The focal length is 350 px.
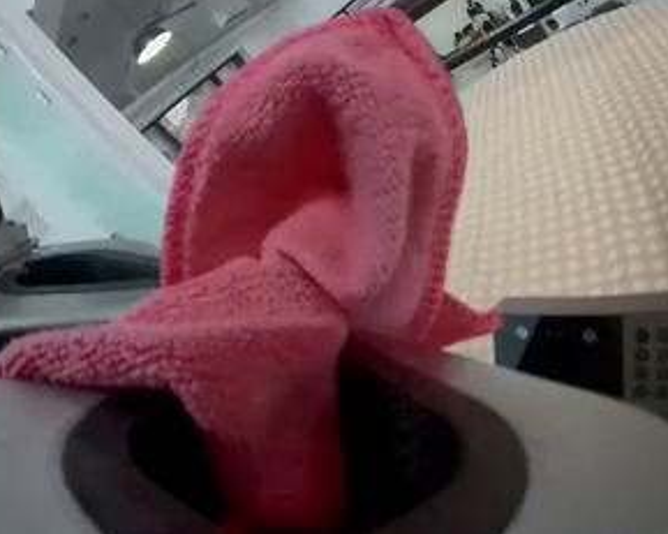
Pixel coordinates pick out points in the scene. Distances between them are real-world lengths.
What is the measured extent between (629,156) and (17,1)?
8.404ft

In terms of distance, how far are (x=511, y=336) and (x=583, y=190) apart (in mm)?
267

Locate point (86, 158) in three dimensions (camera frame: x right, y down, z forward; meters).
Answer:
(-1.349, -0.515, 1.569)

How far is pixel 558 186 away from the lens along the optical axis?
44.5 centimetres

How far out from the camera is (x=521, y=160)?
0.526 meters

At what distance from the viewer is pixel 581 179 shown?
41.6cm

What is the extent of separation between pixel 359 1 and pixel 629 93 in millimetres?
7047

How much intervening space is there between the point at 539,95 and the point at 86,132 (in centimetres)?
190.0

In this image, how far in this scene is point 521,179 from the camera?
1.671ft

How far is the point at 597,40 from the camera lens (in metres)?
0.484

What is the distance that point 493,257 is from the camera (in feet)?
1.596

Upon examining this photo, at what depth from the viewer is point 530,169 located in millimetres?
500

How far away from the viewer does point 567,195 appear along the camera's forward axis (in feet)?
1.395

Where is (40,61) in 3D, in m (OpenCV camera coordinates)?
(-1.513, -0.939, 1.206)

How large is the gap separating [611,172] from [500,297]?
0.215 meters

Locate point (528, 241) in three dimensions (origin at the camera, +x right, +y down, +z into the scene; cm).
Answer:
(26.2, -2.3, 45.0)

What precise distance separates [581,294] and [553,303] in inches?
5.63

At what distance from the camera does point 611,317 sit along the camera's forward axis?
222 mm
